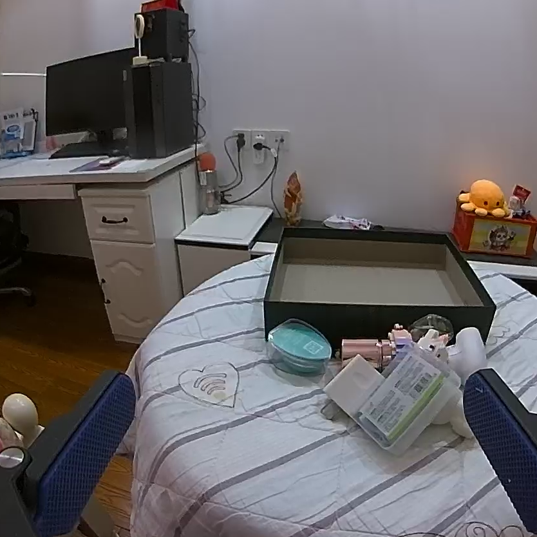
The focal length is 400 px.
Toward the empty dark tray at column 298, row 272, the striped white cloth at column 305, row 452 must move in the image in this vertical direction: up.
Left/right direction to push the teal round case at column 298, row 345 to the green label at column 404, row 401: right.
In this shot, the vertical image direction of the empty dark tray at column 298, row 272 with respect to the green label at column 404, row 401 is up.
In this photo, the way the green label at column 404, row 401 must go, left or right, to reach the striped white cloth at column 305, row 452 is left.
In the frame, the empty dark tray at column 298, row 272 relative to the green label at column 404, row 401 is on the left.
Judged by distance to the camera, the empty dark tray at column 298, row 272 versus the teal round case at column 298, row 345 is farther.
Vertical direction of the striped white cloth at column 305, row 452 from the teal round case at column 298, row 345 in the frame: down
